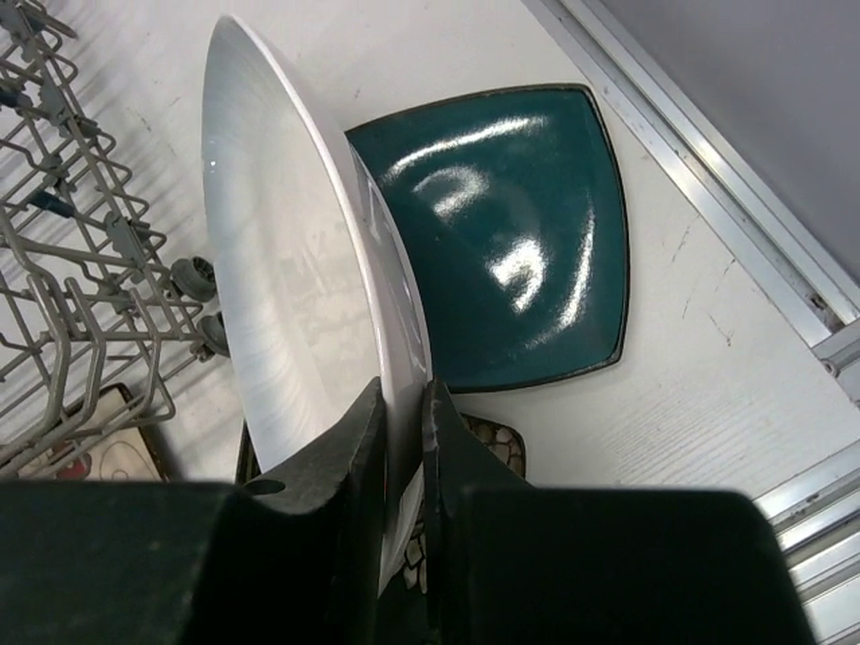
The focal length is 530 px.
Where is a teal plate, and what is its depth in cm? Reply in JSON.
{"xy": [500, 182], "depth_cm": 32.8}
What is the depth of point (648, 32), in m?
0.339
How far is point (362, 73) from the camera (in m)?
0.373
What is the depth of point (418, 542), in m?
0.340
